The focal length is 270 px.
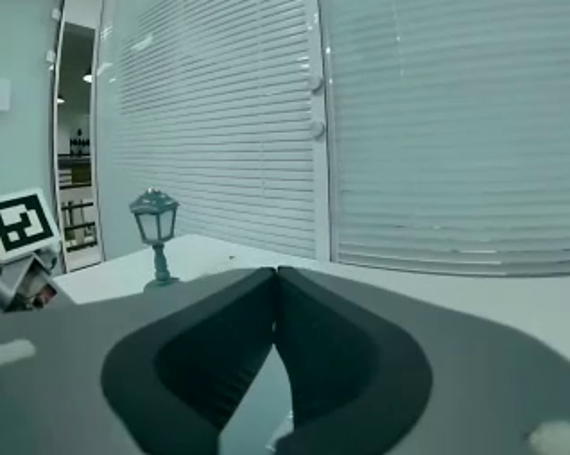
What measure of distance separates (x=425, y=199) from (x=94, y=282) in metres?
0.637

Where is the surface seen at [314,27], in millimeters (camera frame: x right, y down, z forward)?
(66, -403, 451)

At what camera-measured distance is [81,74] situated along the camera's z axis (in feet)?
8.205

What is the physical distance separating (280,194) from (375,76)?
326 millimetres

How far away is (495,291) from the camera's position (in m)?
0.413

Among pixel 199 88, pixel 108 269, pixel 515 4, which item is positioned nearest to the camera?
pixel 515 4

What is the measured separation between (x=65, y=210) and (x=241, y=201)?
221.9cm

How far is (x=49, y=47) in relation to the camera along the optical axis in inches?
45.84

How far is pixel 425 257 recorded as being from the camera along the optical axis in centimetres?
50.6

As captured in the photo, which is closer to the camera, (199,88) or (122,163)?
(199,88)

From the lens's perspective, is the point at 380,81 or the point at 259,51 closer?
the point at 380,81

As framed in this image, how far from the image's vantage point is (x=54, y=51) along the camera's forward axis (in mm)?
1204

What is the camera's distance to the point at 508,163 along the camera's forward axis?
1.263 feet

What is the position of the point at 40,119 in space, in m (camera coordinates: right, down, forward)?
(-1.615, -0.578, 1.299)

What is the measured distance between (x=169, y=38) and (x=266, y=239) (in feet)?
2.256

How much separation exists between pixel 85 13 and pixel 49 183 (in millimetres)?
1303

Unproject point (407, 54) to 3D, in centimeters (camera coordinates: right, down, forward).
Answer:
(23.3, -29.9, 39.9)

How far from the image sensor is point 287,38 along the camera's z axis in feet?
1.621

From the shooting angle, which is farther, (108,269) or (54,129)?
(54,129)

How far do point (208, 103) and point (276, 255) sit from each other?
42.9 cm

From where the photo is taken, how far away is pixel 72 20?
4.114 feet

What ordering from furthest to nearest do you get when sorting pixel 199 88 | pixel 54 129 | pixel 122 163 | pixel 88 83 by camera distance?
pixel 88 83 → pixel 54 129 → pixel 122 163 → pixel 199 88

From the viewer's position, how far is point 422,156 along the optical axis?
0.453 meters
